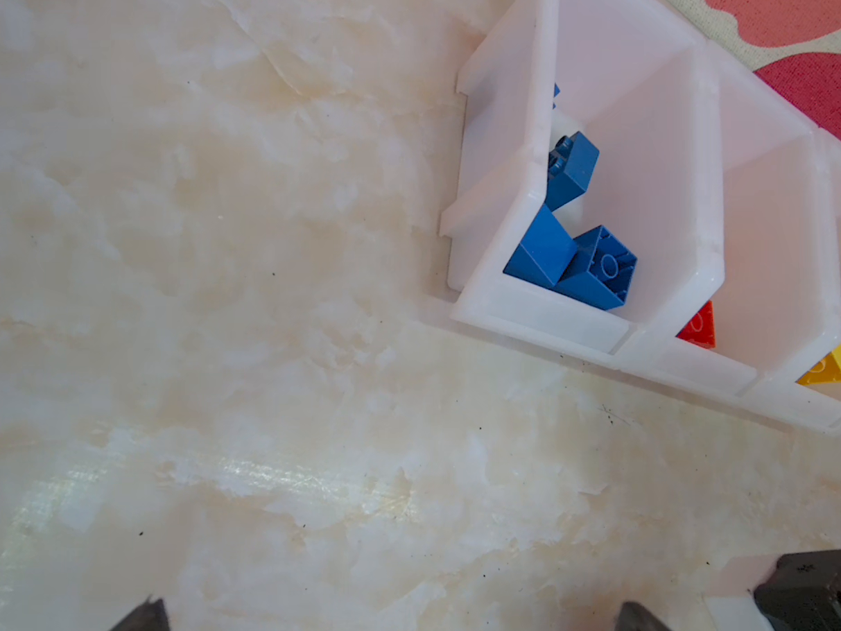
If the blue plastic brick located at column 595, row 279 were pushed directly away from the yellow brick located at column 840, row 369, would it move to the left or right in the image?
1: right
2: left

2: left

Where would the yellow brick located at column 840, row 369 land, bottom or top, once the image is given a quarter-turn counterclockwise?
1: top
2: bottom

1: top

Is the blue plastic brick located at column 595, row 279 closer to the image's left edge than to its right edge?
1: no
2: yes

1: no

